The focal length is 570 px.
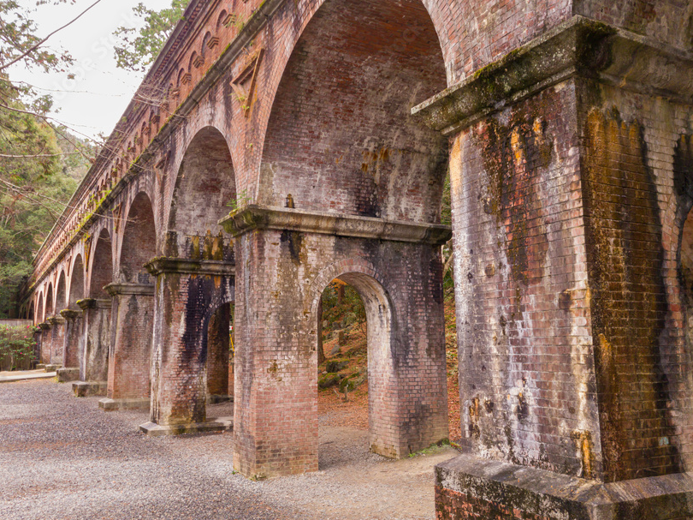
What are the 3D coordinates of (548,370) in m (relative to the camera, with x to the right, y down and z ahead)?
(1.29, 0.71, 3.74)

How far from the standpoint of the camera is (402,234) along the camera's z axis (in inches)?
374

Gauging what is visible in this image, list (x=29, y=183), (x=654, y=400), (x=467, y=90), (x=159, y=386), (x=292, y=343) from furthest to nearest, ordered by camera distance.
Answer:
(x=159, y=386) → (x=292, y=343) → (x=29, y=183) → (x=467, y=90) → (x=654, y=400)

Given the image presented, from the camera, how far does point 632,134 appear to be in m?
3.90

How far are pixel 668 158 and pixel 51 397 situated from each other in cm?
2106

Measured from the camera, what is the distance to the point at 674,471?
371 cm

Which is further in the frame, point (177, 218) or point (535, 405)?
point (177, 218)

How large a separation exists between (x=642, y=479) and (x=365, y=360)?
45.4ft

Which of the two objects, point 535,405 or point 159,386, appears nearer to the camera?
point 535,405

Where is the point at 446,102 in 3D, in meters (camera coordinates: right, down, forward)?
(0.80, -1.26, 4.55)

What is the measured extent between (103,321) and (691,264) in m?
19.6

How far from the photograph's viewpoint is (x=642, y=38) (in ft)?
12.2

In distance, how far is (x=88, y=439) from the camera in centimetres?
1168

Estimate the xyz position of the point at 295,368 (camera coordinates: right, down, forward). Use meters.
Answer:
(-0.76, 1.61, 8.43)

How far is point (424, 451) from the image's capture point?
9218mm

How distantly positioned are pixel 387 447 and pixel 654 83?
6907 millimetres

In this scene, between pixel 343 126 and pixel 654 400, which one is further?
pixel 343 126

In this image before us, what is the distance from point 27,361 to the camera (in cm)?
3550

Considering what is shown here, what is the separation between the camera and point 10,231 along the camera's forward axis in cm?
4019

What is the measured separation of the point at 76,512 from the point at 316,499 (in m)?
2.86

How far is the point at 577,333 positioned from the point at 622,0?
7.64ft

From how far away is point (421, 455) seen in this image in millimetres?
9114

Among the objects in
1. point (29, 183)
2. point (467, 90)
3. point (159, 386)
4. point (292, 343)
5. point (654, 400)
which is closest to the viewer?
point (654, 400)
